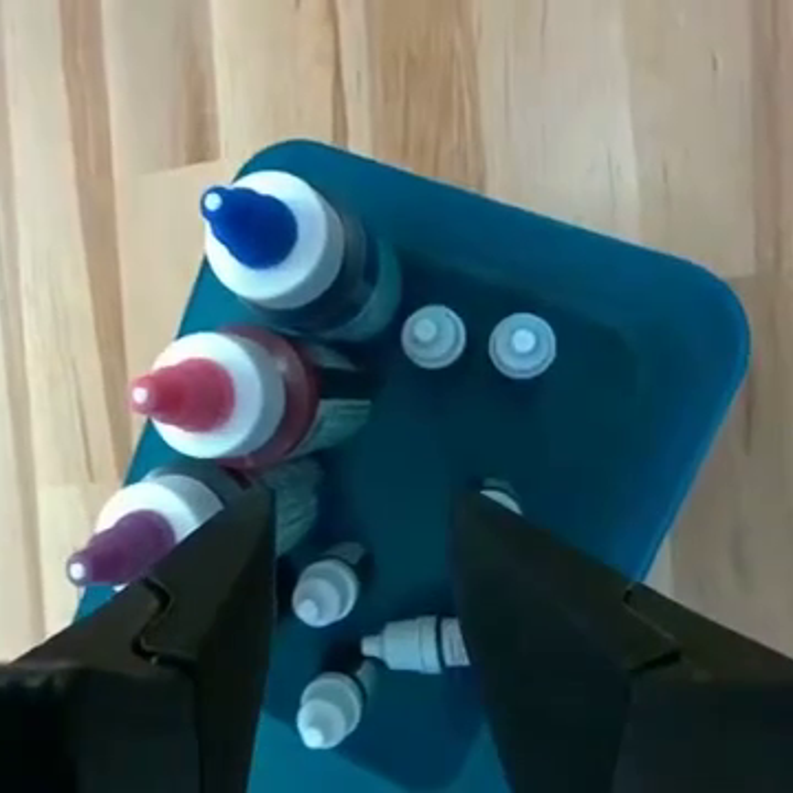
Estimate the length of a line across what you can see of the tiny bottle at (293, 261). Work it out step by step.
Actual span ≈ 2.6 cm
Edge pixels: (258, 312), (332, 207)
Span in pixels = sqrt((332 - 258)^2 + (312 - 207)^2) = 128 px
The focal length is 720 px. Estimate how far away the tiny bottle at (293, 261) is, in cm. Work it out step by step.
Depth = focal length * actual span / span in pixels = 720 * 2.6 / 128 = 14.6 cm
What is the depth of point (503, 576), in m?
0.085
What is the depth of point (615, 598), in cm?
7.2
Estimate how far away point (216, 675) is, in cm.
6.2
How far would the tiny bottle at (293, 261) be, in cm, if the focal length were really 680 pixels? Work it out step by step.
Depth = focal length * actual span / span in pixels = 680 * 2.6 / 128 = 13.8 cm
